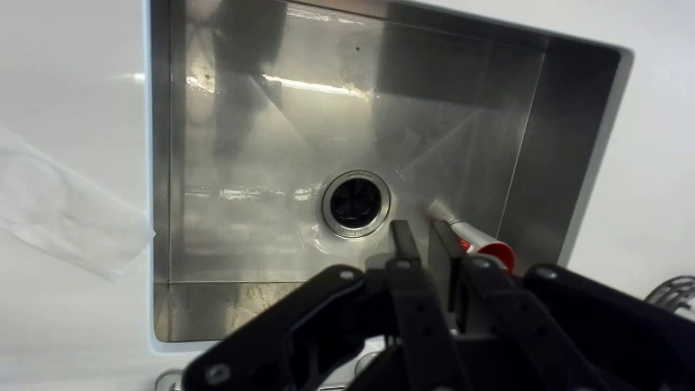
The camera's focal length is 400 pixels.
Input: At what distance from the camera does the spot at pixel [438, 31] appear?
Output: About 0.59m
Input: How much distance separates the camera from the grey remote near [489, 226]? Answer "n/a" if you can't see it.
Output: n/a
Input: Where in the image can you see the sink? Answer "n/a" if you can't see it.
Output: [576, 109]
